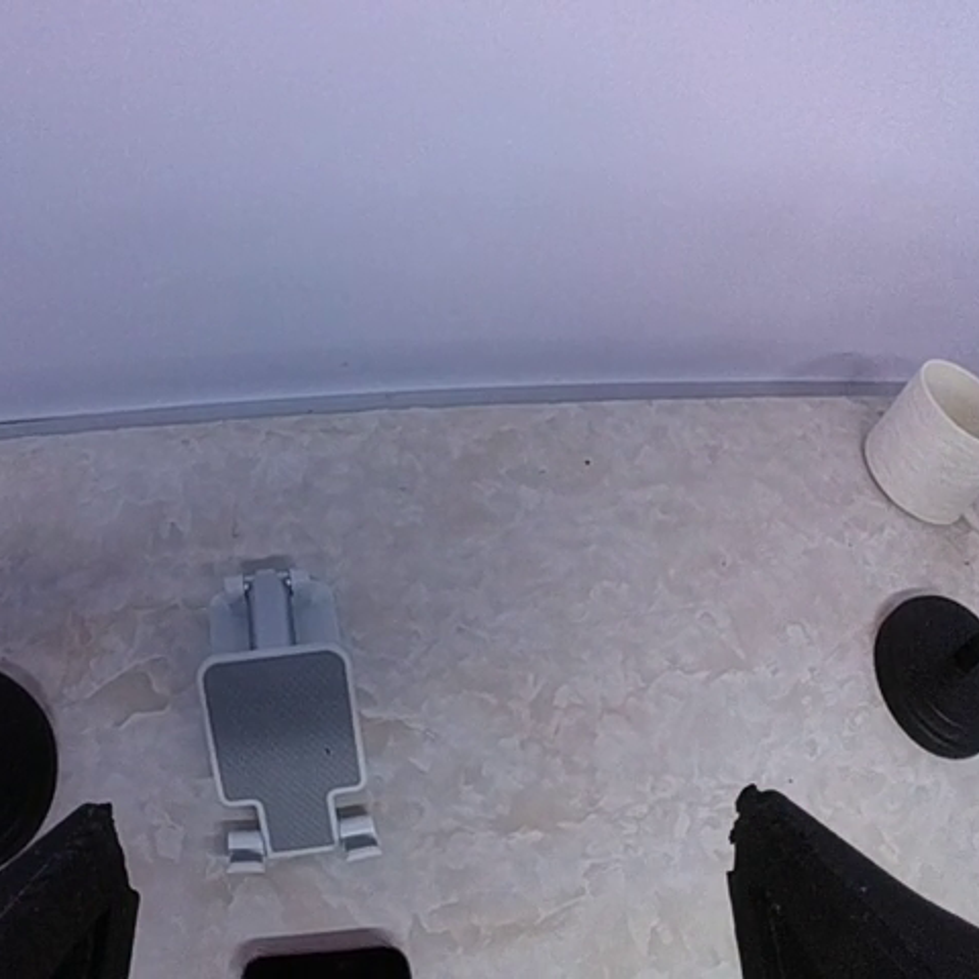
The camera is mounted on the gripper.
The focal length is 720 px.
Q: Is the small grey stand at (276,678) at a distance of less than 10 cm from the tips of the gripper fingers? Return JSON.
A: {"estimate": false}
